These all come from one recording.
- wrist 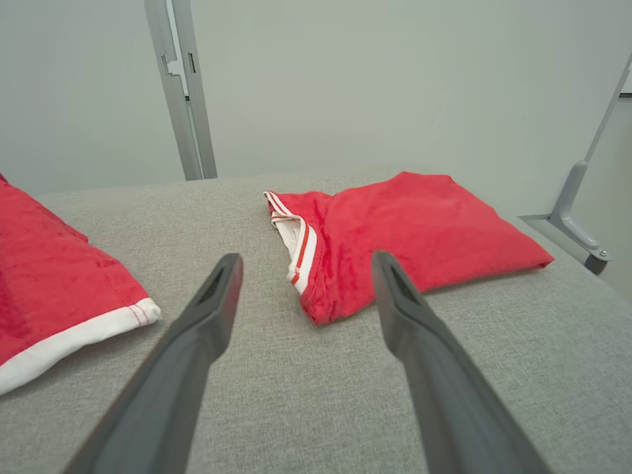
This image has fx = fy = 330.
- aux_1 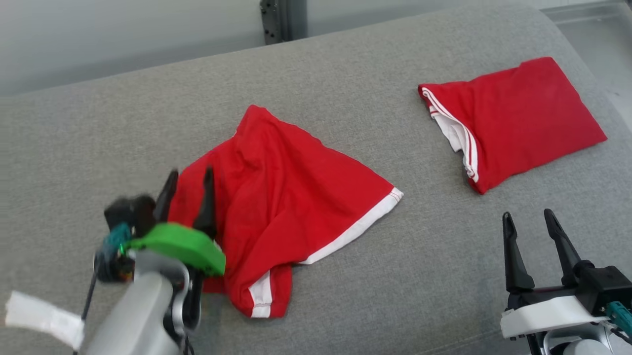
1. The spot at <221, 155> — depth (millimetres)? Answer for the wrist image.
Roughly 736mm
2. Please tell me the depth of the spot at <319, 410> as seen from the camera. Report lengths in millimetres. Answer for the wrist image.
Roughly 188mm
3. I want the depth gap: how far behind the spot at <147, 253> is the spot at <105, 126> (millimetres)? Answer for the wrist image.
Roughly 352mm
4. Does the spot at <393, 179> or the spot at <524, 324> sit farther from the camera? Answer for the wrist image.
The spot at <393, 179>
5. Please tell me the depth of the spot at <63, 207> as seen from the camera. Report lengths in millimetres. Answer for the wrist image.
Roughly 365mm
